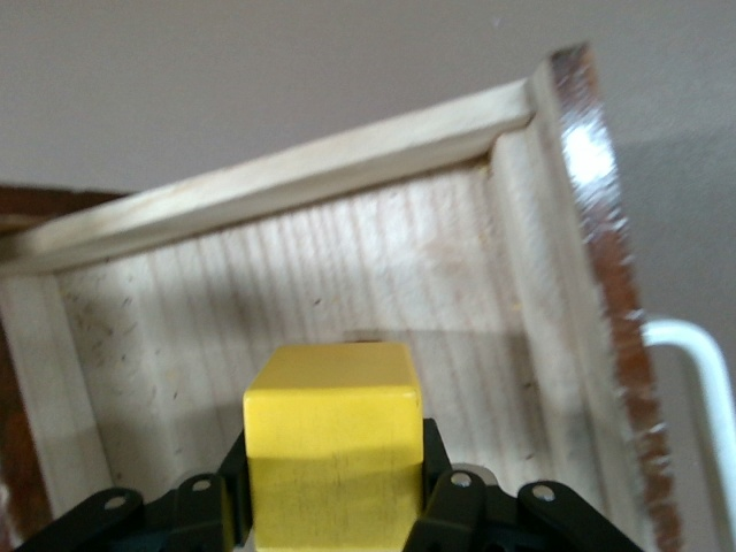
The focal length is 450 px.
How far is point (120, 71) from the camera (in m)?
0.33
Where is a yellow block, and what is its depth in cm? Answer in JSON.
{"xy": [334, 454], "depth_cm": 11.8}
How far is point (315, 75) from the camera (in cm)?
29.8
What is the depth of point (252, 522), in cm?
13.2
